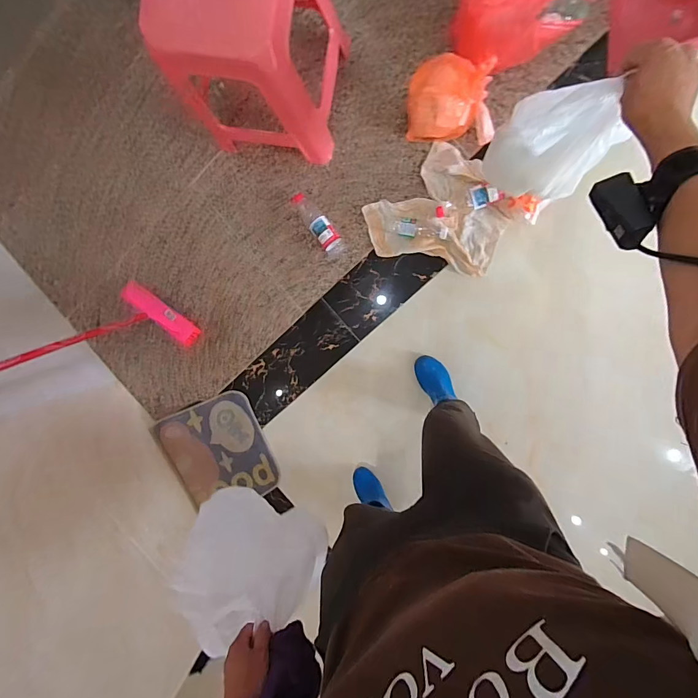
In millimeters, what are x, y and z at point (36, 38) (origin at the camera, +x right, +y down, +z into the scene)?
(-1083, -1075, 1333)

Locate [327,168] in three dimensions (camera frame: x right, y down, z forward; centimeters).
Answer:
(-6.7, -57.1, 122.0)

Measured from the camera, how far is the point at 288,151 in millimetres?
1243

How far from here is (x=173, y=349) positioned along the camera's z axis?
1354 millimetres

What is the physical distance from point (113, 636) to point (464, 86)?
1.601 m

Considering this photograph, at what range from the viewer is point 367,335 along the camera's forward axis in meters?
1.261

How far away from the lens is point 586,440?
121.1 cm

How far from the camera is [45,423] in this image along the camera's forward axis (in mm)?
1145

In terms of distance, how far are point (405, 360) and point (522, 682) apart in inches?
42.59

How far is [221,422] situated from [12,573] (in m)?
0.644

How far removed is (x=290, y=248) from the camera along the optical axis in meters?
1.264

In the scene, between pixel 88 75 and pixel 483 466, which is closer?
pixel 483 466

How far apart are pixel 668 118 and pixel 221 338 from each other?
1234mm

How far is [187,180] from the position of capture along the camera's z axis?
127.8cm

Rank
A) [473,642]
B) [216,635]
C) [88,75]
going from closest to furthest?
[473,642]
[216,635]
[88,75]

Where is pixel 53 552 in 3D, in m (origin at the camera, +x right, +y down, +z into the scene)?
(-0.698, 0.479, 0.907)

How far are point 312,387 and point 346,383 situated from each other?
0.401 ft

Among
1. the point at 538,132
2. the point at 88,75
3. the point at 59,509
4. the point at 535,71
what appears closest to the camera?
the point at 538,132

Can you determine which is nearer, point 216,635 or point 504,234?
point 216,635

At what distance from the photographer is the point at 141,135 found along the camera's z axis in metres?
1.301

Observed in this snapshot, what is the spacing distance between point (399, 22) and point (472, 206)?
0.597m

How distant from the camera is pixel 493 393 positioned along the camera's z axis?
1.271 meters

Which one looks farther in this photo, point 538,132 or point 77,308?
point 77,308
